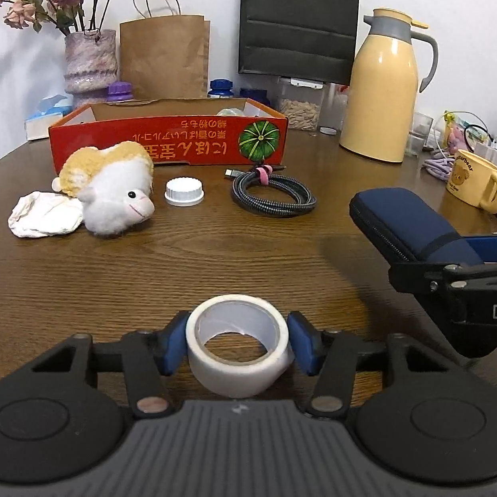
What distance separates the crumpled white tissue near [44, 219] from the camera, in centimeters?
approx. 23.6 cm
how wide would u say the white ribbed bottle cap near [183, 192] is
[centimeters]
approx. 4.0 cm
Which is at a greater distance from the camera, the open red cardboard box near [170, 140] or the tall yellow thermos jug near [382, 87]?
the tall yellow thermos jug
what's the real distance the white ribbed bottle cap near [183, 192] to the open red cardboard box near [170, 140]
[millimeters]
approx. 117 mm
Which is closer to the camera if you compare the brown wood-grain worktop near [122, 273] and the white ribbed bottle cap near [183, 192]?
the brown wood-grain worktop
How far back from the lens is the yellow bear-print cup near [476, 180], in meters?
approx. 0.371 m
